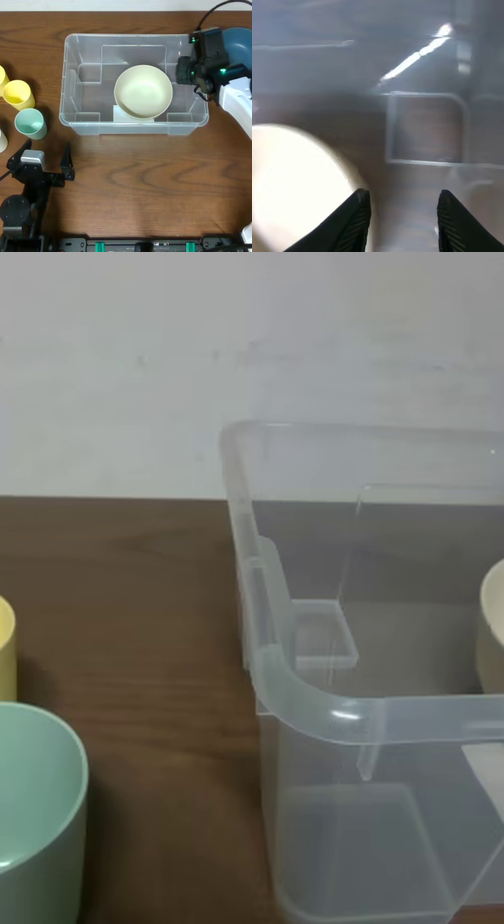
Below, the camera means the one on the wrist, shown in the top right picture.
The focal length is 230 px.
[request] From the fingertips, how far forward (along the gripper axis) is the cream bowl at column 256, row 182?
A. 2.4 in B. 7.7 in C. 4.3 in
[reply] C
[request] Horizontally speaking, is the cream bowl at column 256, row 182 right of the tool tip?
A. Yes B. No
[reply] B
